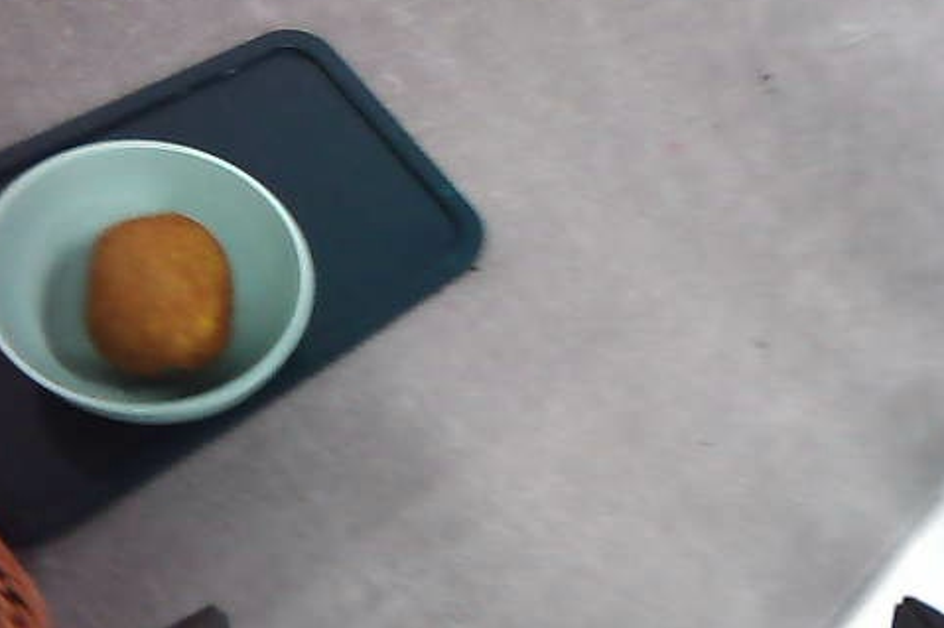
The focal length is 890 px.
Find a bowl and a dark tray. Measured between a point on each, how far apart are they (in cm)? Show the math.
Bowl: pixel (40, 229), depth ≈ 36.8 cm
Dark tray: pixel (276, 105), depth ≈ 46.3 cm
Gap in the image plane ≈ 10.7 cm
Depth gap = 46.3 − 36.8 = 9.5 cm
Straight-line distance = √(gap in the image plane² + depth gap²) = √(10.7² + 9.5²) = 14.3 cm
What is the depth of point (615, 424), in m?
0.454
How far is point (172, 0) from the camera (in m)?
0.472
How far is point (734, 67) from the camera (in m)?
0.574
